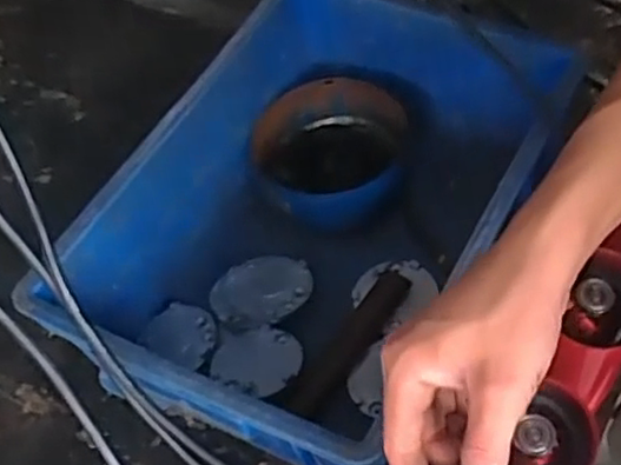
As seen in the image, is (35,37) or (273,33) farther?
(35,37)

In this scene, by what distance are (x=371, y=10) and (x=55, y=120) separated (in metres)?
0.393

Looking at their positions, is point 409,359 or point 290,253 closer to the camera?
point 409,359

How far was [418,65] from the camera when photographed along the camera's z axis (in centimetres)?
74.2

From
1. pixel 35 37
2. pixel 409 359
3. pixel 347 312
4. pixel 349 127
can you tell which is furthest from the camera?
pixel 35 37

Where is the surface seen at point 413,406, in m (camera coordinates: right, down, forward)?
(0.050, 0.085, 0.364)

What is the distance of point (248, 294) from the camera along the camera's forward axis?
681 mm

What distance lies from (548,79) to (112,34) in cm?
59.3

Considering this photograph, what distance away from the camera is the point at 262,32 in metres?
0.713

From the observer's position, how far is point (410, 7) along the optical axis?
69.9 centimetres

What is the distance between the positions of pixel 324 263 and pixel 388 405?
13.50 inches

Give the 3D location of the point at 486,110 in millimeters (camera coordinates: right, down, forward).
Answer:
(169, -116, 725)

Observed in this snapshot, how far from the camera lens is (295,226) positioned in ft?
2.426

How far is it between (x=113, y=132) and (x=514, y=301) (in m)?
0.648

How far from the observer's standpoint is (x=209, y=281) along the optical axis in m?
0.732

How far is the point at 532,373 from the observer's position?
0.337 metres

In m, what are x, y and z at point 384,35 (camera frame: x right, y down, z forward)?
(0.073, -0.183, 0.737)

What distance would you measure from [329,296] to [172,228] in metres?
0.149

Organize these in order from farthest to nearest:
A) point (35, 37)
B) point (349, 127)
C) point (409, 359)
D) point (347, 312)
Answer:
point (35, 37) > point (349, 127) > point (347, 312) > point (409, 359)

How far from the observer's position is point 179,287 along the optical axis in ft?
2.354

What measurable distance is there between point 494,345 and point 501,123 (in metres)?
0.427

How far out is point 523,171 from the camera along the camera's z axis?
564mm
